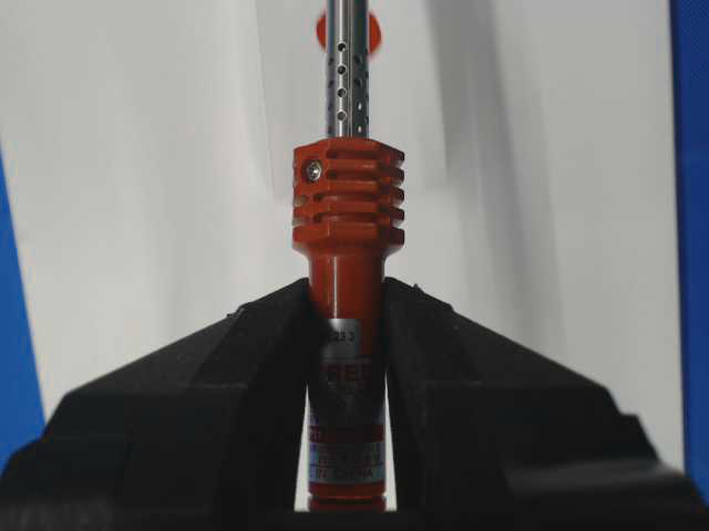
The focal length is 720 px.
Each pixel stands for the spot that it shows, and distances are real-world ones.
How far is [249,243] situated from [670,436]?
16.6 cm

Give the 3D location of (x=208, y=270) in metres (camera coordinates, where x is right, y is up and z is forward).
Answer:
(-0.047, 0.002, 0.240)

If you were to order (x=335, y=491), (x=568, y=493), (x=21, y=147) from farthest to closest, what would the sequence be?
1. (x=21, y=147)
2. (x=335, y=491)
3. (x=568, y=493)

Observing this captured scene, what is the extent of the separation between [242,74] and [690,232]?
16.6 centimetres

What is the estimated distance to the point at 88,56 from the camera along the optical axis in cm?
23.0

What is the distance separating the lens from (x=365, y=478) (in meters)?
0.144

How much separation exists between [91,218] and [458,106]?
0.416 ft

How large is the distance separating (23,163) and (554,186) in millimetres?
176

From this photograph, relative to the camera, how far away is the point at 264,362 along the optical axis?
0.095 meters

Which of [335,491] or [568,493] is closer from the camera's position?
[568,493]

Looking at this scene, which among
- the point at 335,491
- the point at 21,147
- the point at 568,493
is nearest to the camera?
the point at 568,493

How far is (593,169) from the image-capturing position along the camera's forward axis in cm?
24.9

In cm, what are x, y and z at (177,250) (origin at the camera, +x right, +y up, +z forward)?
(-5.7, 0.8, 23.9)

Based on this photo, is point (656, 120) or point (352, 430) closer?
point (352, 430)

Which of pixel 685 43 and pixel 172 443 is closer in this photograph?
pixel 172 443

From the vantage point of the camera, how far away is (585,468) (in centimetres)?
6.9

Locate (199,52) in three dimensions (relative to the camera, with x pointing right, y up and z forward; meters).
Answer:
(-0.048, 0.072, 0.233)

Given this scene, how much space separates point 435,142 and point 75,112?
11.7 centimetres

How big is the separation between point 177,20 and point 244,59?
0.024 m

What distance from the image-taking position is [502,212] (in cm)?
24.7

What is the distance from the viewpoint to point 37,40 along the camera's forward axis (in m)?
0.228

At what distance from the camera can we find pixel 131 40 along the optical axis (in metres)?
0.230

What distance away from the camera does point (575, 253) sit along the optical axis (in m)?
0.251
